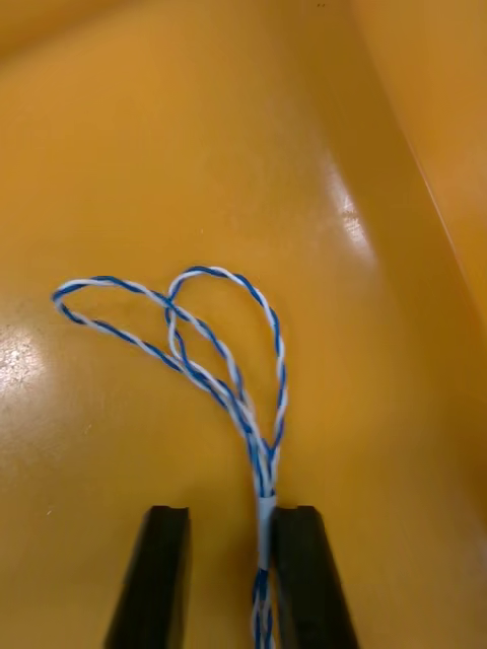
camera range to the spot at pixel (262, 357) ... 102mm.
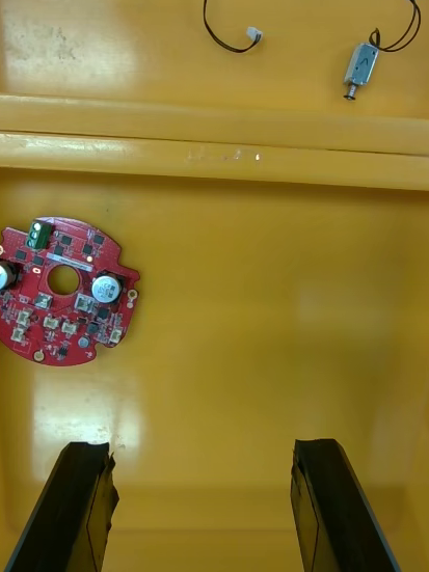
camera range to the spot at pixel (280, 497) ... 318mm.
